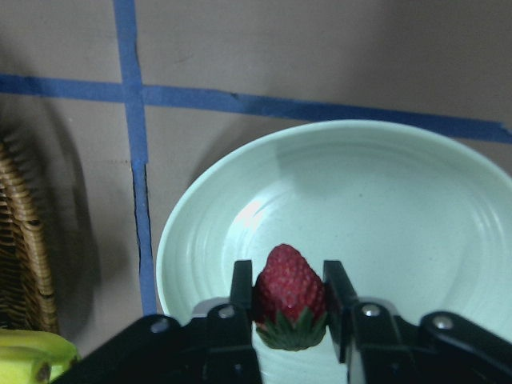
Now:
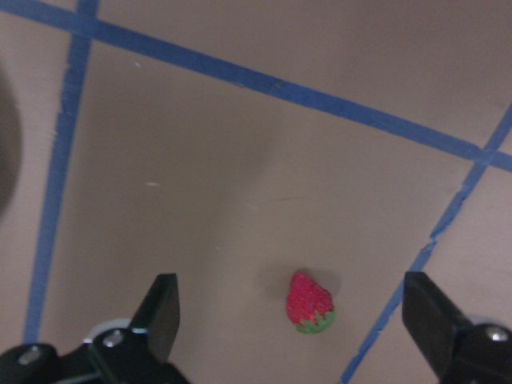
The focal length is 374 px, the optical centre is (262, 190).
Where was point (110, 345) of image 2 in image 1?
on the gripper
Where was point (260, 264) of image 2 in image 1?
out of view
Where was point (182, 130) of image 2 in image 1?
out of view
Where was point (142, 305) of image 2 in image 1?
on the gripper
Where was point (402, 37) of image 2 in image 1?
out of view
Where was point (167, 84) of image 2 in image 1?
out of view
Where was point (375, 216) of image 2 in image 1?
out of view
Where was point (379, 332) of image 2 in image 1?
out of view
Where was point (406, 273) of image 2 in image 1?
on the gripper
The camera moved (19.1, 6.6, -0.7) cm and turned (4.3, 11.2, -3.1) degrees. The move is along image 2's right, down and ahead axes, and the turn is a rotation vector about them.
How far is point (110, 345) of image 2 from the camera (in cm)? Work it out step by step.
Match in image 1: it moves with the camera, so can't triangulate
Depth by eye ~ 9.5 cm
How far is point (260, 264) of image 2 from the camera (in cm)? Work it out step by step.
Match in image 1: out of view, so can't triangulate
Depth by eye ~ 25.7 cm
